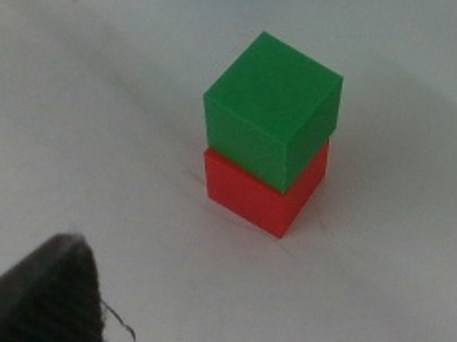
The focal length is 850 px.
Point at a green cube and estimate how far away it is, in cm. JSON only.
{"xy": [271, 102], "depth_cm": 40.9}
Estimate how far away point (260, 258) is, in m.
0.468
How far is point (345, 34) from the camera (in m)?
0.568
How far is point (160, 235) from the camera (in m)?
0.472
